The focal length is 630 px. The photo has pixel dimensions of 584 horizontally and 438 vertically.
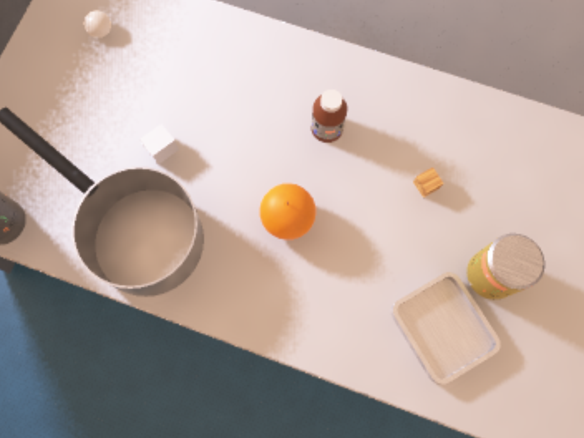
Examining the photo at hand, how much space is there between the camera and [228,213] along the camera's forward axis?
3.131 ft

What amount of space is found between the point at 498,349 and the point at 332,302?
0.776ft

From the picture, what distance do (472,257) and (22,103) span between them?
0.742 meters

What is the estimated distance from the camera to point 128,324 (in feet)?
5.334

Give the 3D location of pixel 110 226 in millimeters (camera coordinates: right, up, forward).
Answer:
(-274, -11, 943)

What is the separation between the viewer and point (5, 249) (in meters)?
0.937

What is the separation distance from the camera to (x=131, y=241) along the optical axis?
3.076 feet

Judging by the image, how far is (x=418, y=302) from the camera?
0.920 meters

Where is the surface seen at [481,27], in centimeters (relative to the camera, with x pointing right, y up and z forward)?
(38.4, 38.8, 126.1)

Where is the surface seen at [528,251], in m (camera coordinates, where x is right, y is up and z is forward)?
(0.308, -0.042, 0.831)

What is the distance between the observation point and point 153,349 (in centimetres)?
161.1

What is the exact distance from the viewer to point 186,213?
949 mm

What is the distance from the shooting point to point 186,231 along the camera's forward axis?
0.942 m

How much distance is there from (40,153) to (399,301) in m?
0.543

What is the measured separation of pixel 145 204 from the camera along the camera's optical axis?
0.952 meters
